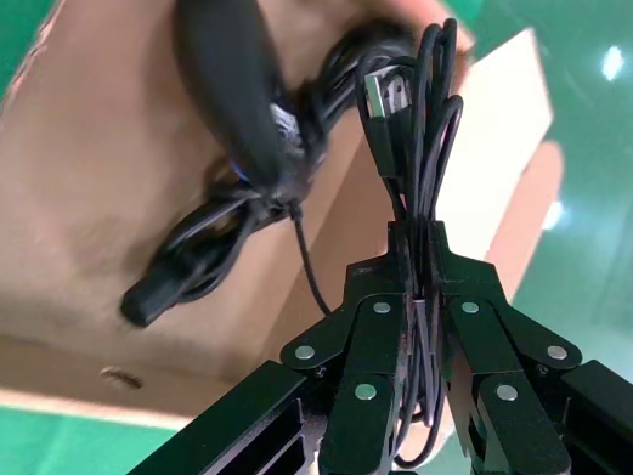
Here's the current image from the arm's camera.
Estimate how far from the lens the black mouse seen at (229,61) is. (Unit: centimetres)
Roughly 23.6 cm
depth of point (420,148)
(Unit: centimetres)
Roughly 13.8 cm
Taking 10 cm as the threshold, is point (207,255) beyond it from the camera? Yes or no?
Yes
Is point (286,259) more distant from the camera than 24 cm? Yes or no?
Yes
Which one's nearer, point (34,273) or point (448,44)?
Point (448,44)
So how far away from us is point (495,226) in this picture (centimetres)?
Roughly 40.8 cm
